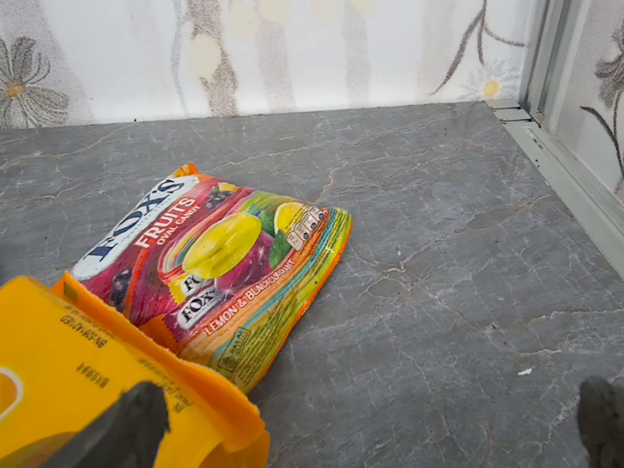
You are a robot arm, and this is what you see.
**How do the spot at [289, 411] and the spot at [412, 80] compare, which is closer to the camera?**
The spot at [289, 411].

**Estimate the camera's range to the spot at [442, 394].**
22.3 centimetres.

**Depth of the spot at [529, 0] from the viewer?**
42.5 centimetres.

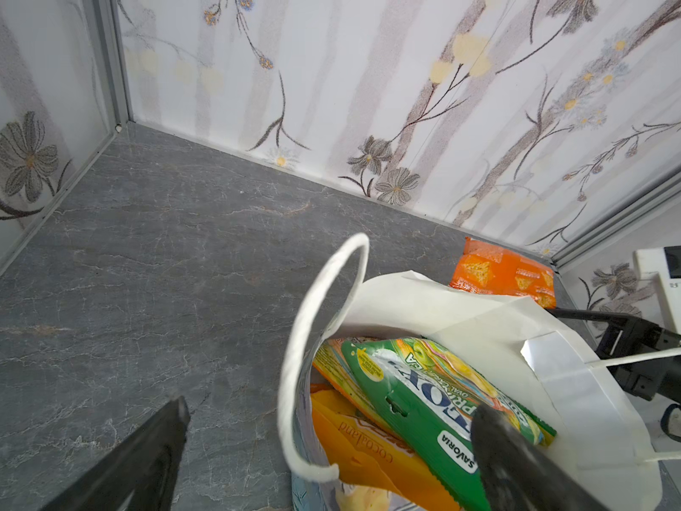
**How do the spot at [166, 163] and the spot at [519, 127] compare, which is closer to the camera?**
The spot at [166, 163].

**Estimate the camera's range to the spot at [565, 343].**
24.0 centimetres.

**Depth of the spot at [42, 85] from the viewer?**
36.4 centimetres.

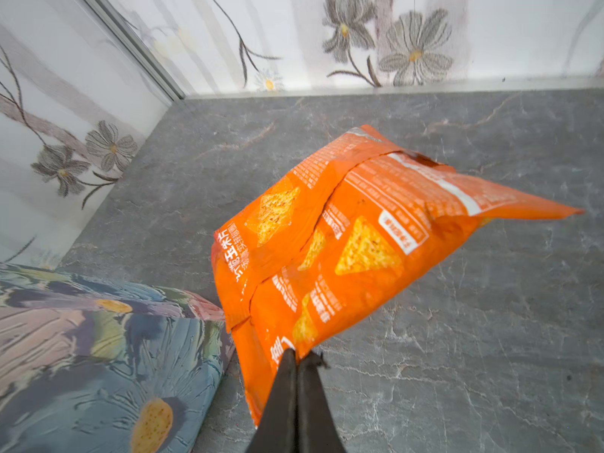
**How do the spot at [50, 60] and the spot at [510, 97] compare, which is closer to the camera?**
The spot at [510, 97].

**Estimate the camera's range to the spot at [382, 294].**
8.7 centimetres.

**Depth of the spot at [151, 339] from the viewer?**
19.9 centimetres.

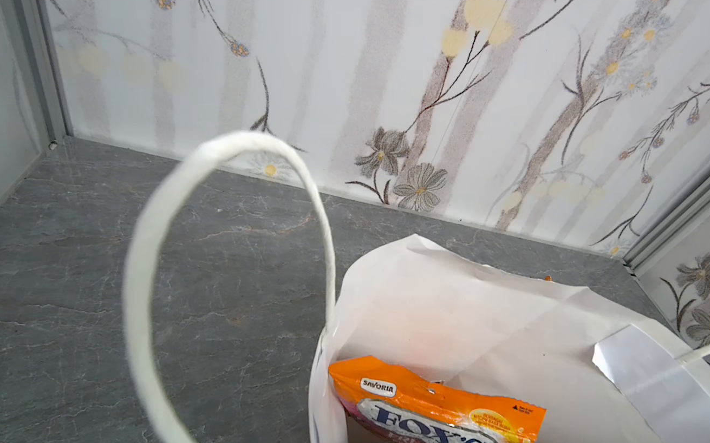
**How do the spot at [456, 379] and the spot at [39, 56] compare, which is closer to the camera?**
The spot at [456, 379].

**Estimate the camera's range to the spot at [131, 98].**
57.0 centimetres.

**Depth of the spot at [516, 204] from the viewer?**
76.5 centimetres.

